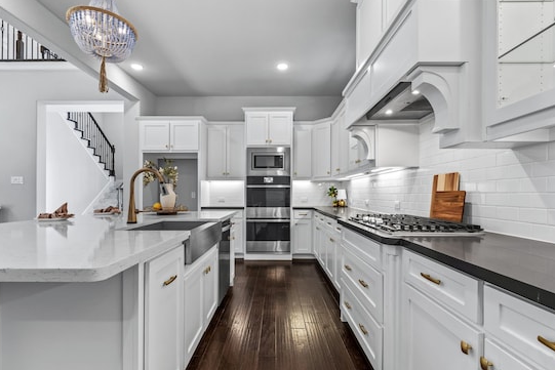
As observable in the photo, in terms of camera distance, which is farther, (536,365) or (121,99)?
(121,99)

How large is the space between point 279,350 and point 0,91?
6597 millimetres

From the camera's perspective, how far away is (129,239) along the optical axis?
139cm

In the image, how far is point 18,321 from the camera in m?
1.10

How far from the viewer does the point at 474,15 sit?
4.83 feet

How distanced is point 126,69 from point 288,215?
359 cm

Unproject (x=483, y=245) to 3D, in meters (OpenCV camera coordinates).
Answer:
(0.94, 0.28, 1.31)

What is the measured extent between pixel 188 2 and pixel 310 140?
303 cm

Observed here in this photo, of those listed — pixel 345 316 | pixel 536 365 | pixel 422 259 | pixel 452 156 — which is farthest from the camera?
pixel 345 316

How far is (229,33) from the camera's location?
3.62 metres

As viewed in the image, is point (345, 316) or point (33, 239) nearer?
point (33, 239)

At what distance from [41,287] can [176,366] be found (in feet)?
2.93

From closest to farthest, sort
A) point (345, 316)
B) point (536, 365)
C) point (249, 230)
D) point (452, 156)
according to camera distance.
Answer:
point (536, 365) < point (452, 156) < point (345, 316) < point (249, 230)

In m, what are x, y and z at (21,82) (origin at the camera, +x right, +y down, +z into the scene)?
(-4.67, -1.86, 5.23)

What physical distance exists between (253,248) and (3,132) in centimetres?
500

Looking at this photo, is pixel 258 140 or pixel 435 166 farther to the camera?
pixel 258 140

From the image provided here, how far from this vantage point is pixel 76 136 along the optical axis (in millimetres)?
7021

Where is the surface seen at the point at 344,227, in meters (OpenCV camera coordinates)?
(0.59, 0.37, 2.53)

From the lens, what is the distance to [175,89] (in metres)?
5.55

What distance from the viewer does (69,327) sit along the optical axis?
1131mm

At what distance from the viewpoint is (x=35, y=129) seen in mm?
5180

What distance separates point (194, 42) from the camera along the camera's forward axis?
3846mm

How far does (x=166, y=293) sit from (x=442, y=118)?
5.56 ft
